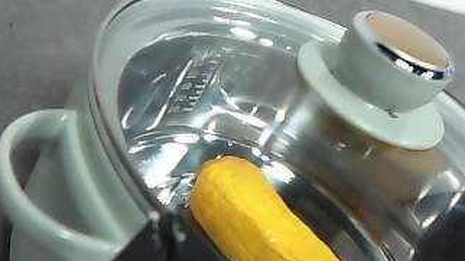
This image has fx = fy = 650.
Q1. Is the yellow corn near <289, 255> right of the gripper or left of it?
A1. Right.

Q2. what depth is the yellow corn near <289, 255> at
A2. About 30.9 centimeters.

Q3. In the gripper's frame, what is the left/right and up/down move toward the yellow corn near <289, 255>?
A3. Right: 5.8 centimeters, down: 10.3 centimeters.

